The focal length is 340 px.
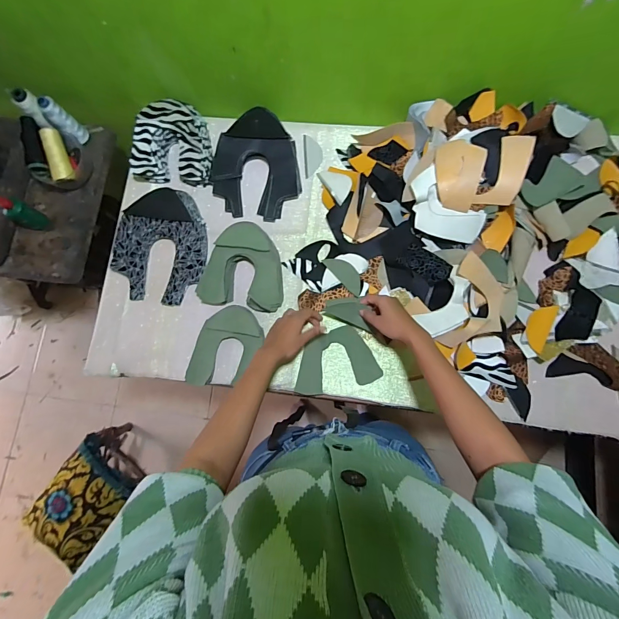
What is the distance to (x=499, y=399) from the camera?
63.5 centimetres

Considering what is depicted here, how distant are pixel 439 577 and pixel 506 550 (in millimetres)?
85

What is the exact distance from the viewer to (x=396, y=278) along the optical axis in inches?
26.49

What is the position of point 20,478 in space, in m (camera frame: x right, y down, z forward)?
(-1.155, 0.675, 1.348)

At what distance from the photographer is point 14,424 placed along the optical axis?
139.3 cm

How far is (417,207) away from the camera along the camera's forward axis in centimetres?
65.8

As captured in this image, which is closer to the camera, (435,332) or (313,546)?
(313,546)

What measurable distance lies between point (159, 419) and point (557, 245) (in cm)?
141.6

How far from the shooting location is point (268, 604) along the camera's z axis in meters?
0.191

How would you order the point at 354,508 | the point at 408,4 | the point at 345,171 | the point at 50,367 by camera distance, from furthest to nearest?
1. the point at 50,367
2. the point at 345,171
3. the point at 408,4
4. the point at 354,508

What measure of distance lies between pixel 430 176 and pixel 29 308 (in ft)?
5.515

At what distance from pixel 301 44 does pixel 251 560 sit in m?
0.728

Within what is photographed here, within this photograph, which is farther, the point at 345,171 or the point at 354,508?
the point at 345,171

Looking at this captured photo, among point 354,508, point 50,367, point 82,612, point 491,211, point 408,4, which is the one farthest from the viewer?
point 50,367

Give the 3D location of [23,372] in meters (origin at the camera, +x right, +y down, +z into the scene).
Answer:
(-1.242, 0.274, 1.459)

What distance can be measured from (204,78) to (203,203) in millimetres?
242

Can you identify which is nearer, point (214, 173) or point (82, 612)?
point (82, 612)

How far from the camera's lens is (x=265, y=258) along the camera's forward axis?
2.236 ft

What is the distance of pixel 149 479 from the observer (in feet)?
1.091

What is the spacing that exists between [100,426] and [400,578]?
1.499m

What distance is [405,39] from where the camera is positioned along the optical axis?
574 mm

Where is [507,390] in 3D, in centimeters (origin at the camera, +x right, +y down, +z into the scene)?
(37.5, 15.4, 63.6)

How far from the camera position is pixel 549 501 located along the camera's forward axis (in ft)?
0.981
